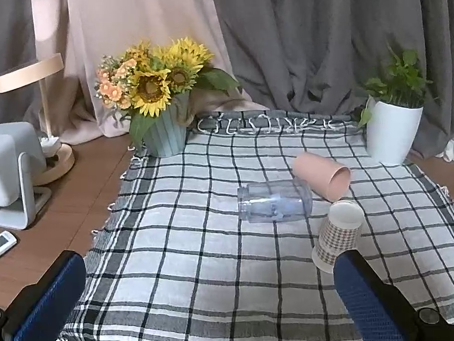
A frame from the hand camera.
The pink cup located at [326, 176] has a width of 66 mm.
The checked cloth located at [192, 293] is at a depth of 392 mm.
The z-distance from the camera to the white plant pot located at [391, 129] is 583 mm.
